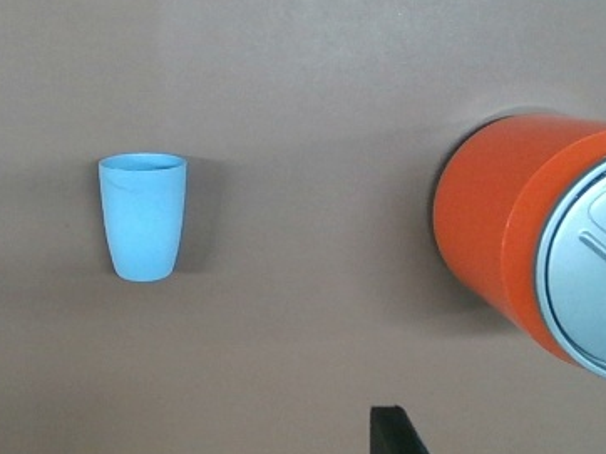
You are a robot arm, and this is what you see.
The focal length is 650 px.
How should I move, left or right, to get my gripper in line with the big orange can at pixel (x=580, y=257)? right
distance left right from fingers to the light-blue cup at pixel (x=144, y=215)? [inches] 2.1 left
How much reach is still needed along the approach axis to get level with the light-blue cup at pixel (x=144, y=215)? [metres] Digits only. 0.397
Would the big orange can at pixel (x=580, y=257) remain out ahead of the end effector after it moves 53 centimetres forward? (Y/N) N
